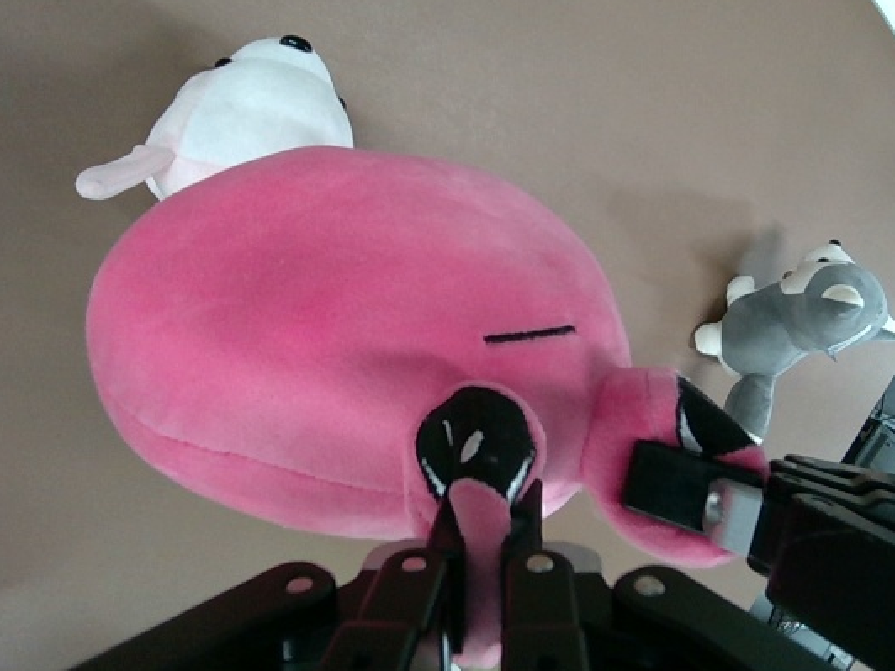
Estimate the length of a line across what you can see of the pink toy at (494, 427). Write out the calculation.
Physical span ≈ 19.6 cm
Edge pixels: (150, 211), (711, 564)
Span in pixels = √((711 − 150)² + (564 − 211)²) = 663 px
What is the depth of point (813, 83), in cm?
74.7
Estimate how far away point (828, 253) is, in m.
0.74
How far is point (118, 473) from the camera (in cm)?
50.0
